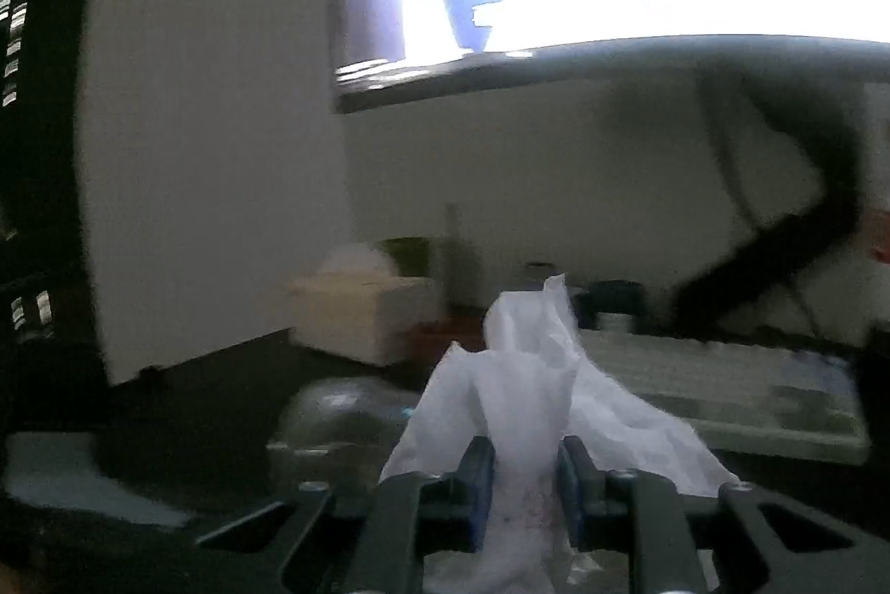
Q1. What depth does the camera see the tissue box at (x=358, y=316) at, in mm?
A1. 489 millimeters

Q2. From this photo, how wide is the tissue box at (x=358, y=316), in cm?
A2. 8.6 centimeters

